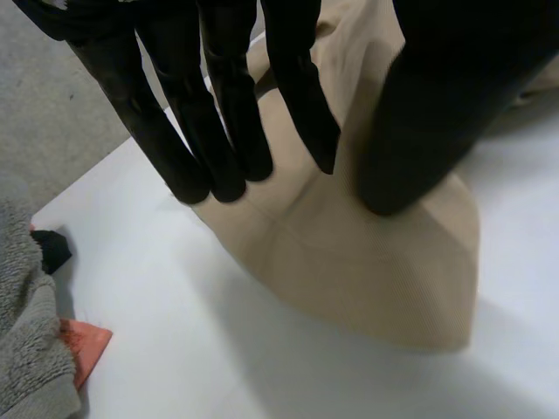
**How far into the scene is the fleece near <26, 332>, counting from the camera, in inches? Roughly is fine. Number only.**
8

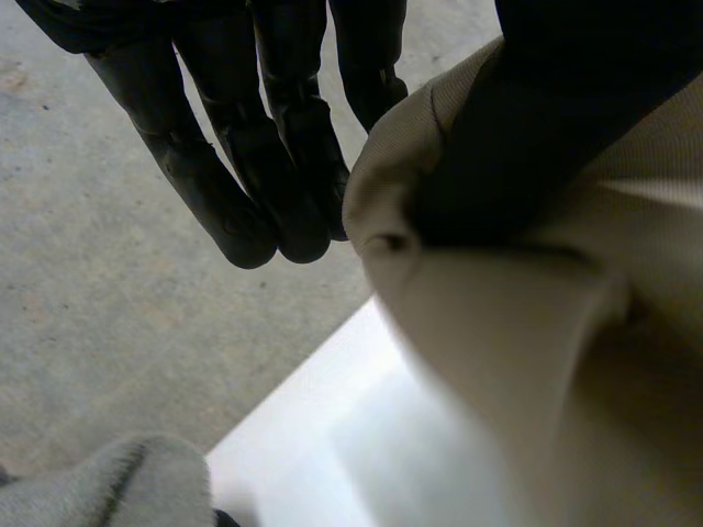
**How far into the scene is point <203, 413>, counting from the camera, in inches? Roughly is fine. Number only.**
19

